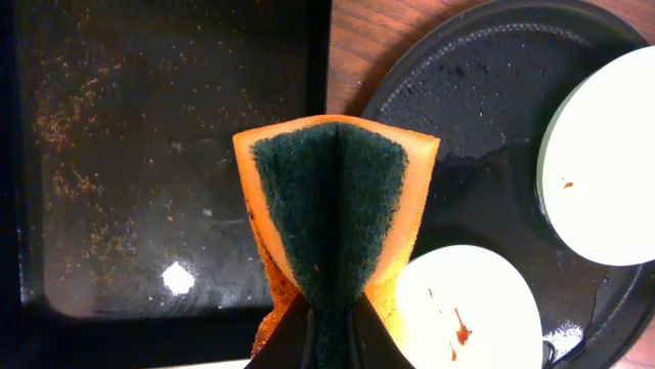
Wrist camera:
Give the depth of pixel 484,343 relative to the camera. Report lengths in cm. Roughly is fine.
29 centimeters.
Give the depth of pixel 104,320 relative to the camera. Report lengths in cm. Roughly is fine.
22 centimeters.
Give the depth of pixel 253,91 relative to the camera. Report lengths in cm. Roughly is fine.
22 centimeters.
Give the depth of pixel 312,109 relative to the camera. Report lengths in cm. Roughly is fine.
23 centimeters.
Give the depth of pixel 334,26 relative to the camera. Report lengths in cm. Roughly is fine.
23 centimeters.
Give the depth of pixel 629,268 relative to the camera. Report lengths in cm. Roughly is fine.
33 centimeters.
